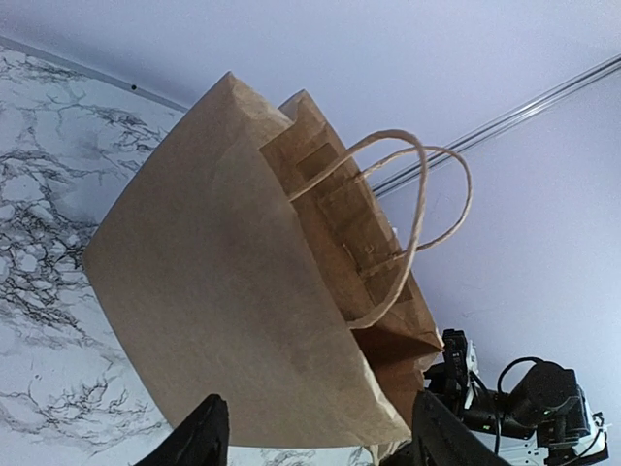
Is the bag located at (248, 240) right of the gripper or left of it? left
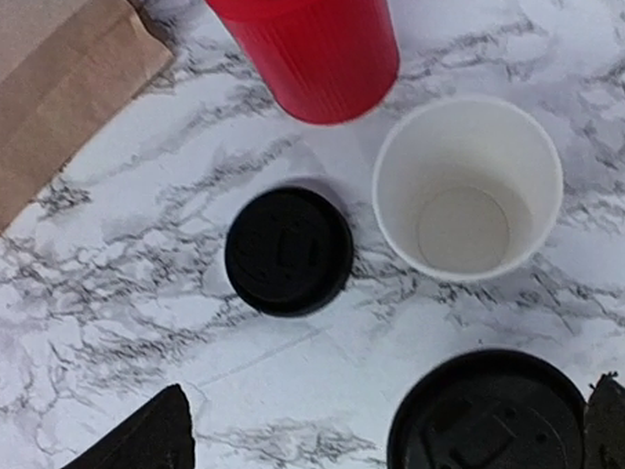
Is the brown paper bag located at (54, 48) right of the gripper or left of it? left
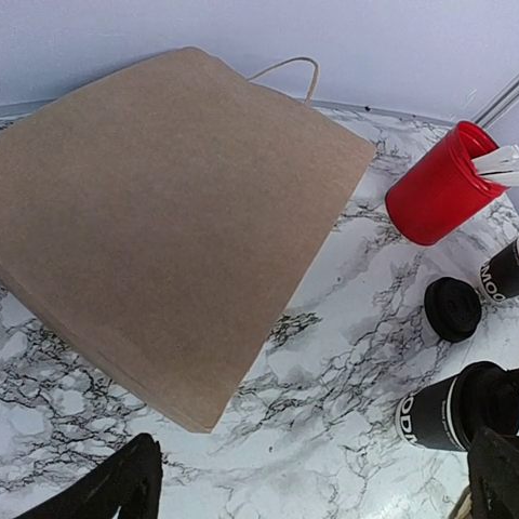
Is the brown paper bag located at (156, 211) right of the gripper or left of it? left
